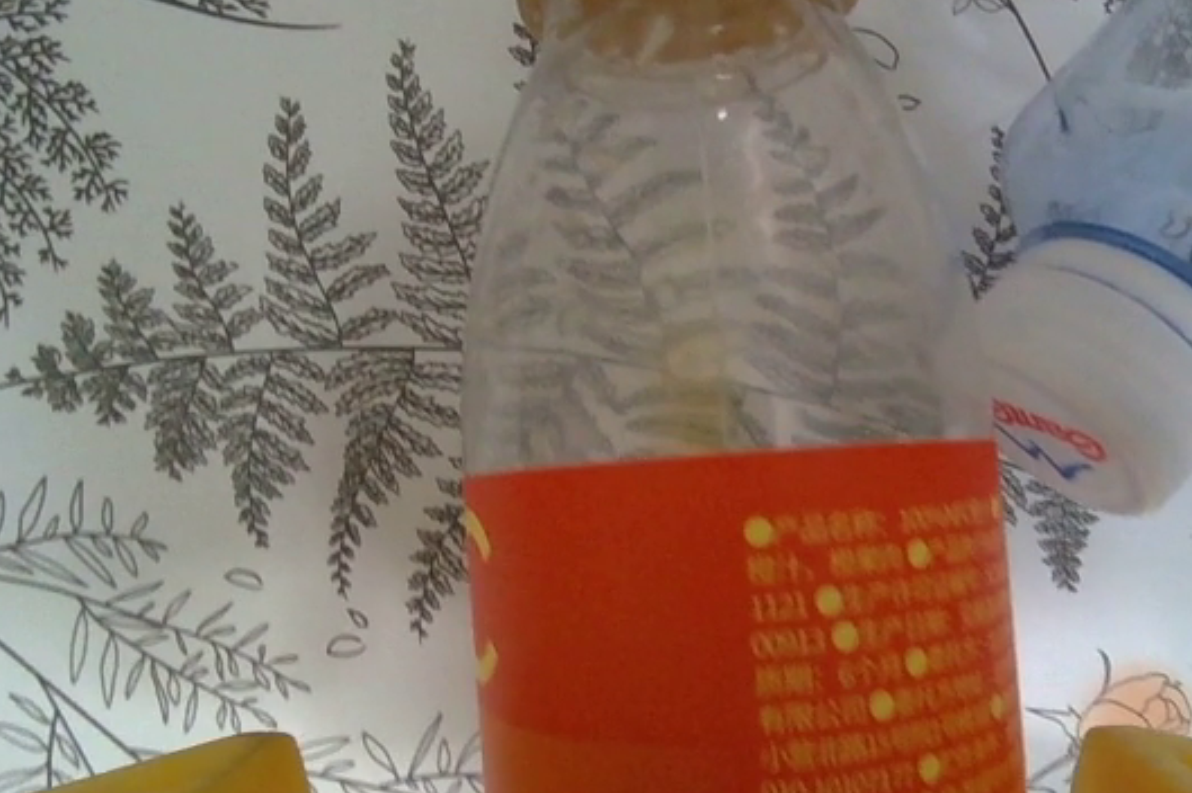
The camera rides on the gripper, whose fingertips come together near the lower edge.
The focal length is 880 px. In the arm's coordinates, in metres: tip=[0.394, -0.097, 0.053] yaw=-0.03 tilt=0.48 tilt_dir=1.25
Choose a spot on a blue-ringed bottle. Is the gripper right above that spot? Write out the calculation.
Blue-ringed bottle: pixel (1172, 291)
Going straight down, the gripper lands at: (689, 770)
Offset right in the image ≈ 0.053 m
Offset up in the image ≈ 0.051 m
Image right, in the arm's axes = (cos(yaw), sin(yaw)) = (cos(-0.03), sin(-0.03)) = (1.000, -0.030)
Image up, in the arm's axes = (-sin(yaw), cos(yaw)) = (0.030, 1.000)
Move = offset right * image right + offset up * image up = 0.053 * (1.000, -0.030) + 0.051 * (0.030, 1.000) = (0.055, 0.049) m
Goal = tip + move = (0.394, -0.097) + (0.055, 0.049) = (0.449, -0.048) m
Length of the move = sqrt(0.055^2 + 0.049^2) = 0.074 m
Lined up (within 0.02 m)? 0.074 >= 0.02, so no
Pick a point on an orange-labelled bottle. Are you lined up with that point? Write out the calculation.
Orange-labelled bottle: pixel (733, 654)
Going straight down, the gripper lands at: (689, 770)
Offset right in the image ≈ 0.000 m
Offset up in the image ≈ 0.018 m
Image right, in the arm's axes = (cos(yaw), sin(yaw)) = (cos(-0.03), sin(-0.03)) = (1.000, -0.030)
Image up, in the arm's axes = (-sin(yaw), cos(yaw)) = (0.030, 1.000)
Move = offset right * image right + offset up * image up = 0.000 * (1.000, -0.030) + 0.018 * (0.030, 1.000) = (0.001, 0.018) m
Goal = tip + move = (0.394, -0.097) + (0.001, 0.018) = (0.395, -0.079) m
Length of the move = sqrt(0.001^2 + 0.018^2) = 0.018 m
Lined up (within 0.02 m)? 0.018 < 0.02, so yes
